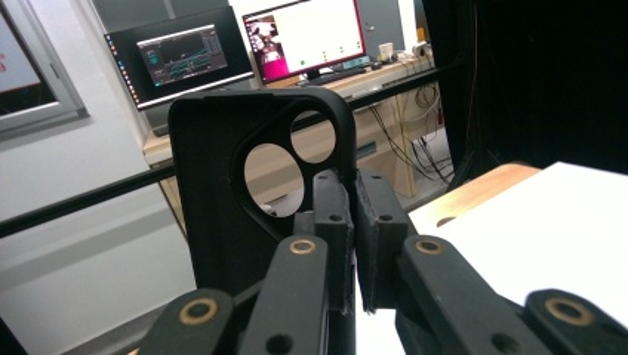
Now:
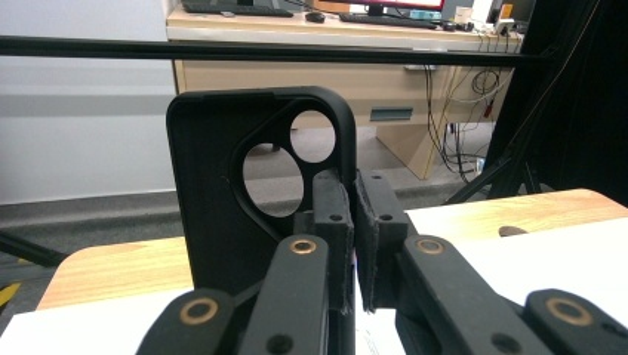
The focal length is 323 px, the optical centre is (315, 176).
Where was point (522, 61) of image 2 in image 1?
[443, 72]
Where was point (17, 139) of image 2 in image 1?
[44, 296]
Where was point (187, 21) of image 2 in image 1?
[160, 145]
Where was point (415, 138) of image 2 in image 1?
[389, 164]
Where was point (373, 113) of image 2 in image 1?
hidden
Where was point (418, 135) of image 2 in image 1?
[390, 160]
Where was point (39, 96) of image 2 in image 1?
[55, 252]
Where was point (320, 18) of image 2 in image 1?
hidden
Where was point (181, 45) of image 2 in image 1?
[160, 168]
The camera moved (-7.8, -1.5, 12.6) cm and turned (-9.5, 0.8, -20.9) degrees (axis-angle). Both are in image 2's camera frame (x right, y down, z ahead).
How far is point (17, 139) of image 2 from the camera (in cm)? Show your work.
Match in image 1: (44, 296)
Lens distortion: small
With the camera's turn undone = (44, 296) rotated by (9.5, -0.8, 20.9) degrees = (27, 138)
Disparity in x = 27 - 17 = 10 px
Pixels from centre = 27 - 315 = -288 px
Depth = (focal length · move right - pixels from centre · move ahead) / disparity = (323 · (-7.8) - (-288) · 12.6) / 10 = (-2519.4 - (-3628.8)) / 10 = 1109.4 / 10 = 110.9 cm
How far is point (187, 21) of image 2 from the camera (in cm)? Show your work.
Match in image 1: (160, 145)
Lens distortion: small
With the camera's turn undone = (160, 145) rotated by (9.5, -0.8, 20.9) degrees = (180, 33)
Disparity in y = 33 - 21 = 12 px
Pixels from centre = 33 - 176 = -143 px
Depth = (focal length · move down - pixels from centre · move ahead) / disparity = (323 · (-1.5) - (-143) · 12.6) / 12 = (-484.5 - (-1801.8)) / 12 = 1317.3 / 12 = 109.8 cm
